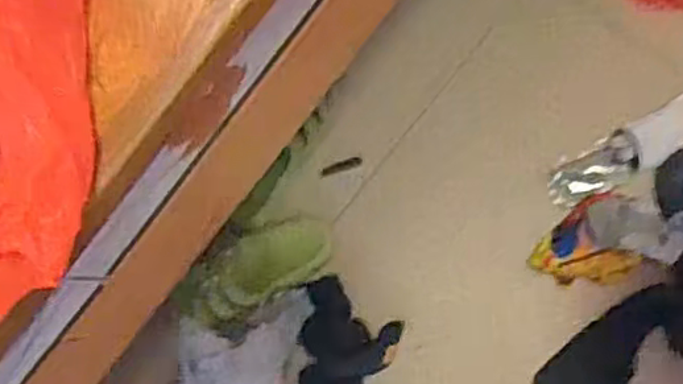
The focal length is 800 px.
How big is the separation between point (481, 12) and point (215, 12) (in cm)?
78.8

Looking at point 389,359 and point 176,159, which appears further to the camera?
point 389,359

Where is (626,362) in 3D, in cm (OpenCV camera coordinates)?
(36.7, 21.9, 100.8)

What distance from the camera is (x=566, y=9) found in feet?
3.544

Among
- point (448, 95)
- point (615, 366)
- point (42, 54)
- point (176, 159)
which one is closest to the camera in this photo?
point (42, 54)

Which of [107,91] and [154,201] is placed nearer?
[107,91]

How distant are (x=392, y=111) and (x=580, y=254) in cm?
32.0

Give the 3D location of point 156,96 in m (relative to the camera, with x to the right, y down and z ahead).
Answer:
(-0.087, -0.044, 0.378)

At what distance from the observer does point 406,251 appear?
1.063m

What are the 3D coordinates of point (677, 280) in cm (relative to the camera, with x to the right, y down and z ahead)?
(42.4, 11.2, 99.4)

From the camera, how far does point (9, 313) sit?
1.184ft

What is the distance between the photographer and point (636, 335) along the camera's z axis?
1.007m

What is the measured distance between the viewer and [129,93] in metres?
0.379

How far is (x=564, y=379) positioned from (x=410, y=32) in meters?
0.515

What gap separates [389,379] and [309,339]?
121 millimetres

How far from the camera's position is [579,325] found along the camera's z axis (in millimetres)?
1024

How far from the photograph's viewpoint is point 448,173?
109.5 centimetres

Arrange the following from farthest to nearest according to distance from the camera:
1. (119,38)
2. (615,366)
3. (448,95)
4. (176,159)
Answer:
(448,95)
(615,366)
(176,159)
(119,38)

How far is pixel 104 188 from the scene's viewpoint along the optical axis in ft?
1.233

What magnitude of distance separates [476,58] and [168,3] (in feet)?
2.566

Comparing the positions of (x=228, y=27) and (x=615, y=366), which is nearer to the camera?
(x=228, y=27)

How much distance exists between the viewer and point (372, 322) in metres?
1.055

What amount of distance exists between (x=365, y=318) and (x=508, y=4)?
0.471m
